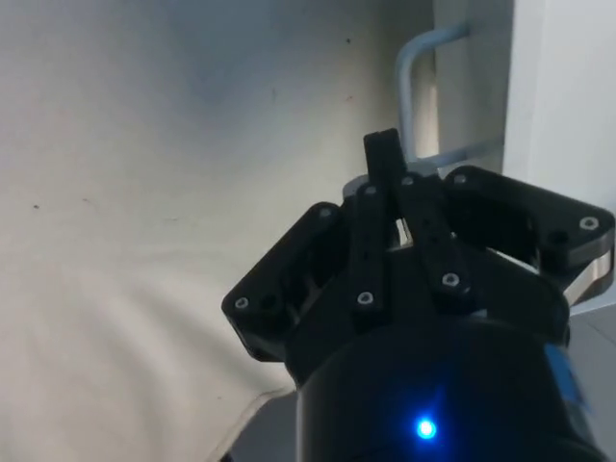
Euclidean the spot at pixel (104, 157)–the spot at pixel (233, 402) (centimetres): 35.9
d_depth(the spot at pixel (367, 107), the spot at pixel (104, 157)) (centimetres): 10.8
Euclidean distance the spot at pixel (115, 87) to the spot at pixel (19, 180) (centimetres): 9.0
true distance the spot at pixel (367, 107) to the spot at pixel (90, 115) (centimetres): 24.1
estimated depth of the spot at pixel (260, 172) (centimetres): 50.5
the spot at pixel (233, 402) observed depth (centimetres): 67.6
